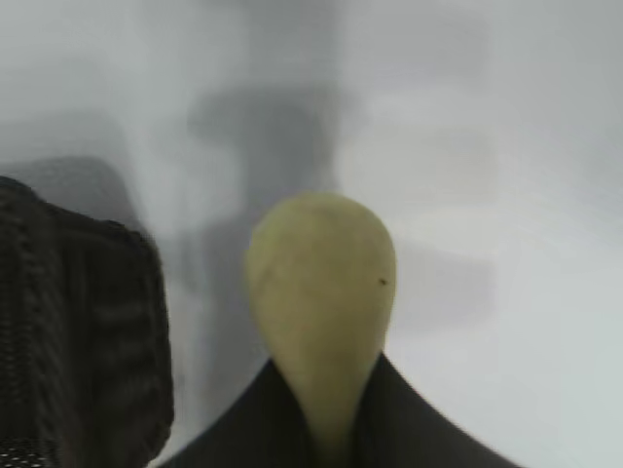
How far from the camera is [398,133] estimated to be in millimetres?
262

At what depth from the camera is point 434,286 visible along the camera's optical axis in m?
0.253

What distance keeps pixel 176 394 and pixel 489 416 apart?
17.6cm

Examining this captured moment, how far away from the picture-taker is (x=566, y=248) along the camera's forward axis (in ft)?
0.768

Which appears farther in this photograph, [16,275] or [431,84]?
[431,84]

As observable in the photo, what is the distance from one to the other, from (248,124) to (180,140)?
0.047 meters

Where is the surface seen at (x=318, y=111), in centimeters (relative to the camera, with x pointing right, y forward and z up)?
(0.2, 27.8, 6.2)

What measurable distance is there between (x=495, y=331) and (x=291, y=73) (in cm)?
17.5

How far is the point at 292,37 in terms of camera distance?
0.935 feet

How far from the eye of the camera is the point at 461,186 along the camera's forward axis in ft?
0.823

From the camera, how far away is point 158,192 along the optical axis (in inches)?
12.27

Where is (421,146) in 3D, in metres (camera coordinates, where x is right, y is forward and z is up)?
(0.055, 0.258, 0.040)

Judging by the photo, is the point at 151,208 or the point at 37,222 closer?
the point at 37,222

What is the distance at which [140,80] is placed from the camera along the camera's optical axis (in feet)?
1.045

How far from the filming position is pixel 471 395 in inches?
9.64

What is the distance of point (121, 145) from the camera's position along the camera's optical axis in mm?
320

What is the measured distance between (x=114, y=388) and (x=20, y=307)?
0.213 ft

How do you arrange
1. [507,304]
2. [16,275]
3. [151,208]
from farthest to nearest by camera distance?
[151,208] > [507,304] > [16,275]

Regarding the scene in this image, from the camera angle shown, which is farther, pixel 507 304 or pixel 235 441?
pixel 507 304

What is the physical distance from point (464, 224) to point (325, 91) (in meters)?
0.105

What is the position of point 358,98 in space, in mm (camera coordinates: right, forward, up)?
(24, 270, 67)

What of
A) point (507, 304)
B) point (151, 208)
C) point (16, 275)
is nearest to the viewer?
point (16, 275)

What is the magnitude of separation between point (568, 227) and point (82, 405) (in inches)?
8.90
